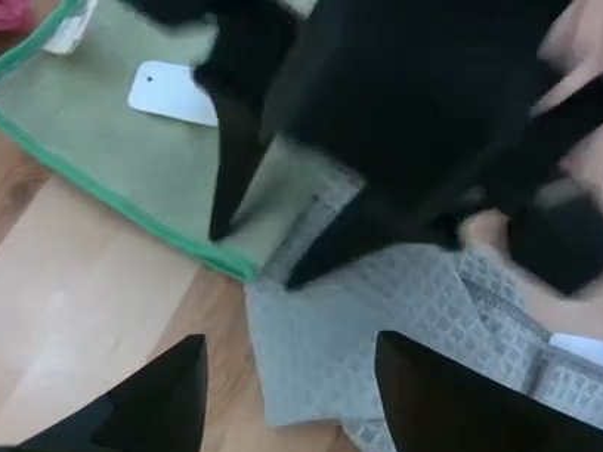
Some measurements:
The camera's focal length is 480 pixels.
tool-frame move to the white tag at (x=167, y=95) (centimetres; use signs: + is left and up and forward) ... [5, 6, 17]
